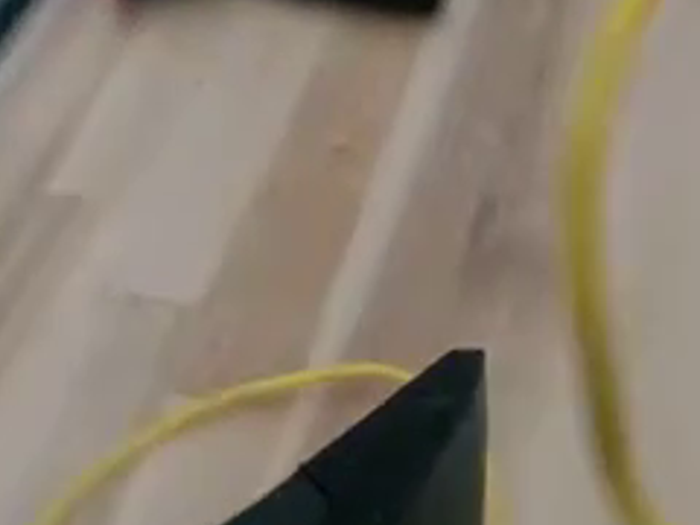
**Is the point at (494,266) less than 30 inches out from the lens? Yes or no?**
yes

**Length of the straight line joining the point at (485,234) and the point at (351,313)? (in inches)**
2.3

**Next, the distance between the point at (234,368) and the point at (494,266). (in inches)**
4.0

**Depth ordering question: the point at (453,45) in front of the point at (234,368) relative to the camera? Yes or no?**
no

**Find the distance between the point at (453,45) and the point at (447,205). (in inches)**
3.5

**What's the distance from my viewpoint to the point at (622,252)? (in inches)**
13.7

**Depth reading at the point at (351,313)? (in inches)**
14.0

